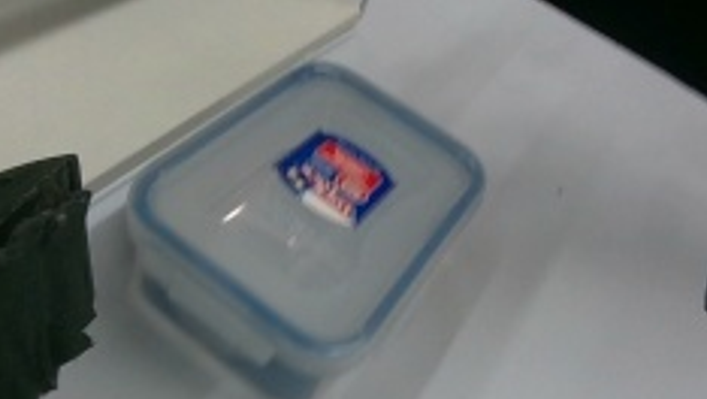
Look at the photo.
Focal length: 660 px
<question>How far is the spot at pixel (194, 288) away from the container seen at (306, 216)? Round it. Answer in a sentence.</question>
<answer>The segment joining the spot at pixel (194, 288) and the container seen at (306, 216) has a length of 4 centimeters.</answer>
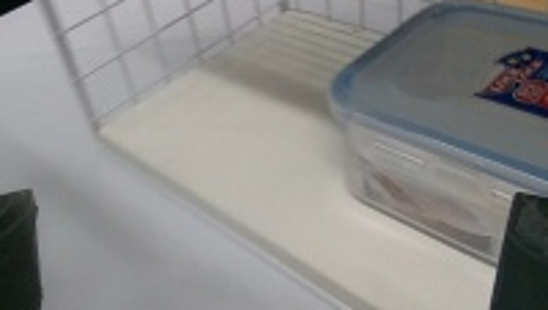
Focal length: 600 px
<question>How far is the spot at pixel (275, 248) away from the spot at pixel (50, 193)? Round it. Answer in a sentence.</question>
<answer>The segment joining the spot at pixel (275, 248) and the spot at pixel (50, 193) has a length of 13 centimeters.</answer>
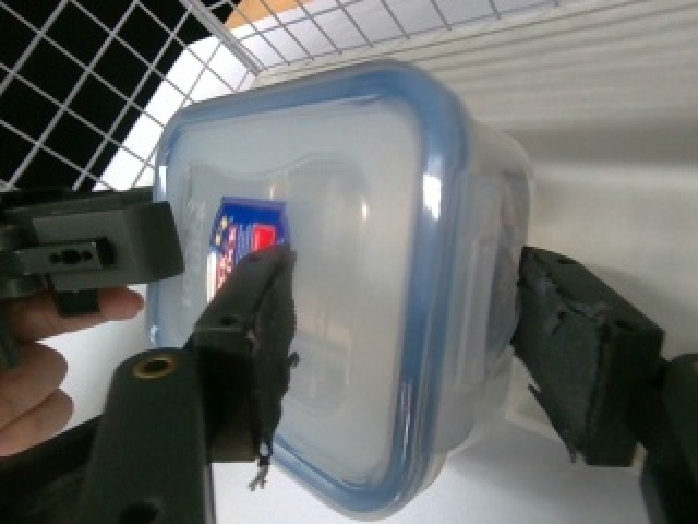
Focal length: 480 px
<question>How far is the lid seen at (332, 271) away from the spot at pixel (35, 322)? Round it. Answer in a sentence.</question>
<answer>The segment joining the lid seen at (332, 271) and the spot at pixel (35, 322) has a length of 17 centimeters.</answer>
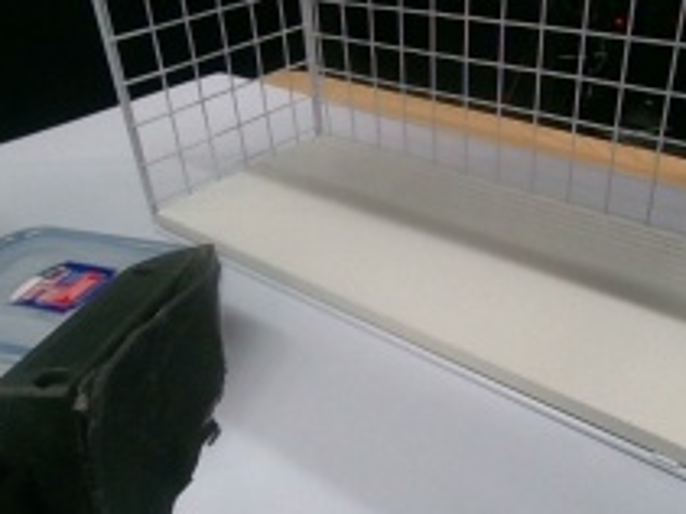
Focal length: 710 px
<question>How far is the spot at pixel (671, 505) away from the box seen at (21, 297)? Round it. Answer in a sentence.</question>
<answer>The segment joining the spot at pixel (671, 505) and the box seen at (21, 297) has a length of 28 centimeters.</answer>
